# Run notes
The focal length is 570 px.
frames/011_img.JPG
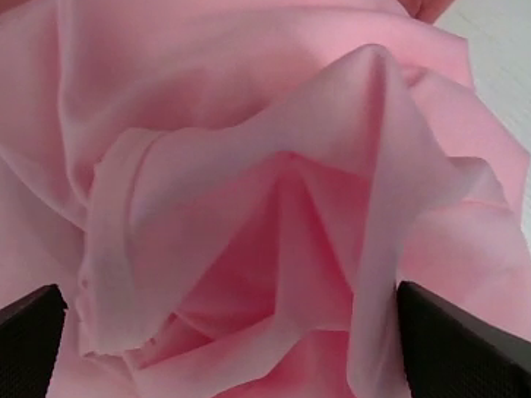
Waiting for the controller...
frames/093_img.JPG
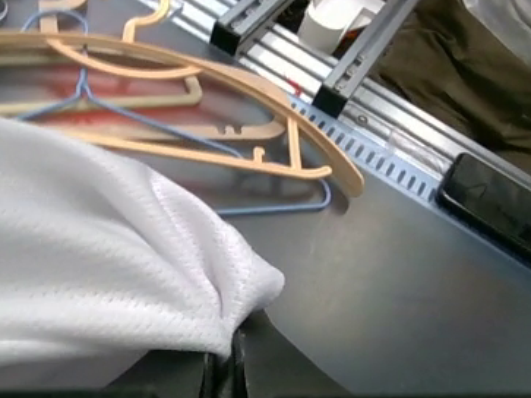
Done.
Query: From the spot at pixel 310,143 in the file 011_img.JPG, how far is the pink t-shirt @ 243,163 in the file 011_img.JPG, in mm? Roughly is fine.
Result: 19 mm
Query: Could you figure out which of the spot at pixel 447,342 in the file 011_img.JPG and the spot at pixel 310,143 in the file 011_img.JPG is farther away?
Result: the spot at pixel 310,143 in the file 011_img.JPG
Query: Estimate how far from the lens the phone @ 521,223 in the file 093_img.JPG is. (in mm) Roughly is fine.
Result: 532 mm
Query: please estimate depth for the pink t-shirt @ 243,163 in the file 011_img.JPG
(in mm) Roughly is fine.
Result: 151 mm
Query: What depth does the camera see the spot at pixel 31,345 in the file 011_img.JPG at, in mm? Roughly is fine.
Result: 121 mm
